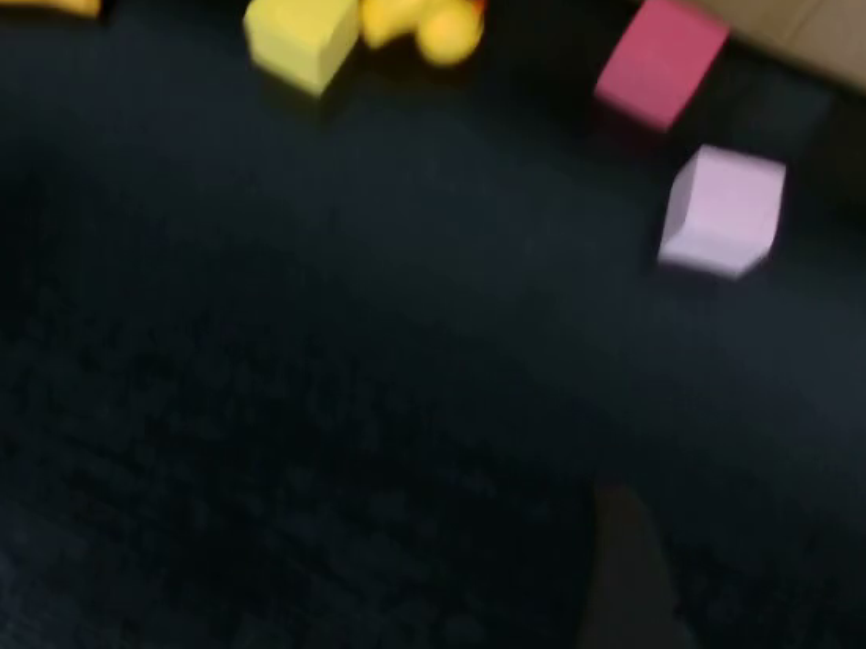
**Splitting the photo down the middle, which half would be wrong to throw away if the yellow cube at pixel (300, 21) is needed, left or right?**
left

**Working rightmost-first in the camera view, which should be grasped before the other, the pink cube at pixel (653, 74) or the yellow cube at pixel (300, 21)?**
the pink cube

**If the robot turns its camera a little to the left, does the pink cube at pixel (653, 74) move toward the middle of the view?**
no

